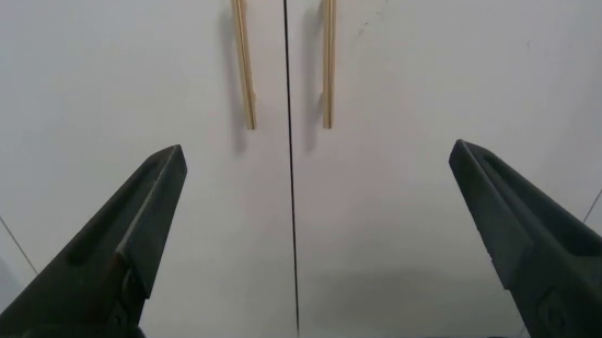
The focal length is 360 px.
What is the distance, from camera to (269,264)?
0.539m

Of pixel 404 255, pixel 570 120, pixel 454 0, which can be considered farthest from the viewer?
pixel 404 255

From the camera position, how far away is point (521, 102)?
1.313ft

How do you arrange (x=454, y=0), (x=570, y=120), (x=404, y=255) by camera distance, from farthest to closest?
(x=404, y=255) → (x=570, y=120) → (x=454, y=0)

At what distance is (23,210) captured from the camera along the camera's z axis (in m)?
0.444

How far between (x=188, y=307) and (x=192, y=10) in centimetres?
47.3

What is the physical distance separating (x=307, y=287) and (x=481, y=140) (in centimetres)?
34.0

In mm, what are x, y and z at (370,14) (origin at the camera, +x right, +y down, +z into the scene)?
(65, -146, 338)

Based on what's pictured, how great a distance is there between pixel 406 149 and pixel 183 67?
267 millimetres

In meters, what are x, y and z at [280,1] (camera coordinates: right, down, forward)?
(-0.019, -0.153, 0.326)

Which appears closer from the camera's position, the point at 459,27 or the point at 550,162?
the point at 459,27

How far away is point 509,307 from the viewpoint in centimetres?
63.3

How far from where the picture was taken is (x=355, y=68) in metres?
0.368

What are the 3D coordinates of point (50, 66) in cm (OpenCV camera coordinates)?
(-24.8, -10.2, 34.4)

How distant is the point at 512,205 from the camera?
0.321ft

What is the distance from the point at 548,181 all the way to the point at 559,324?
1.550 feet

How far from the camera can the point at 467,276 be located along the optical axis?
1.897 ft

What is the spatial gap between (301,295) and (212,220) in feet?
0.712

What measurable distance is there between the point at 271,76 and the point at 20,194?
34.8 centimetres

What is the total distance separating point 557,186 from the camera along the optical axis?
475 mm

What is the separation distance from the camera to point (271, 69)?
1.192 ft

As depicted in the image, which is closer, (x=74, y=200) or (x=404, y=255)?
(x=74, y=200)

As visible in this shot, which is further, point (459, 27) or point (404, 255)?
point (404, 255)
